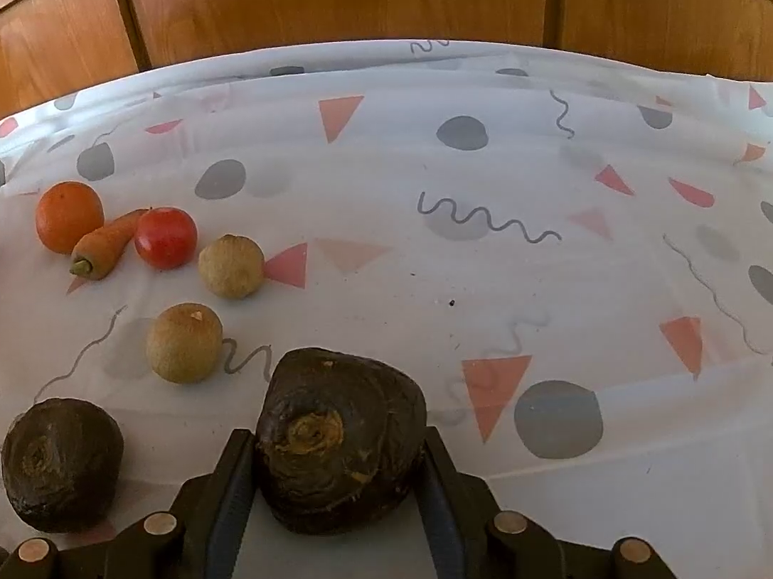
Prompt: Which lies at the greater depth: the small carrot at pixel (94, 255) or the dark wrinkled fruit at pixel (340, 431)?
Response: small carrot

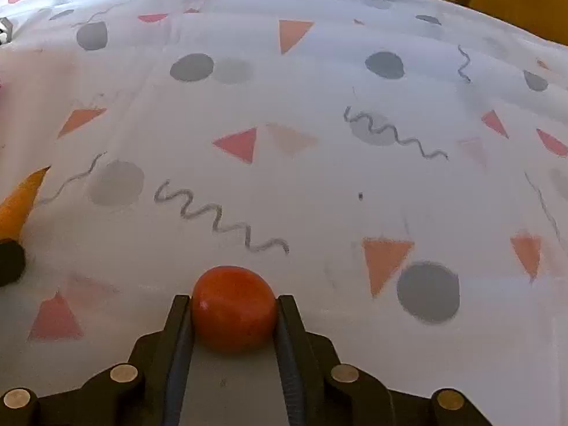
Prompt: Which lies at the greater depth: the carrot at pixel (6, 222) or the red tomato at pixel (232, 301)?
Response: carrot

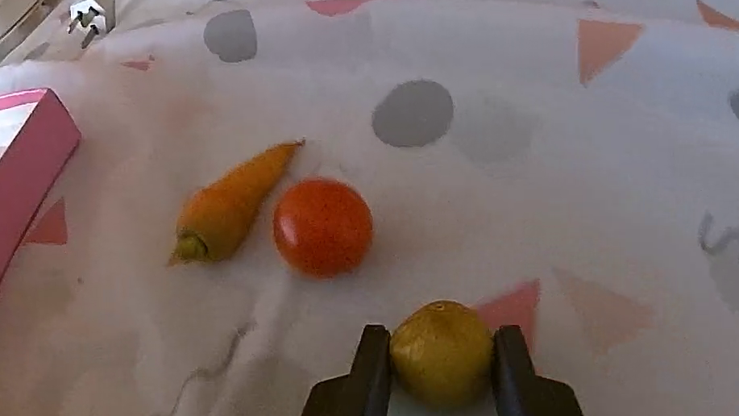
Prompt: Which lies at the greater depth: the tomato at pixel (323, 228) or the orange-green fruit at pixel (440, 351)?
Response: tomato

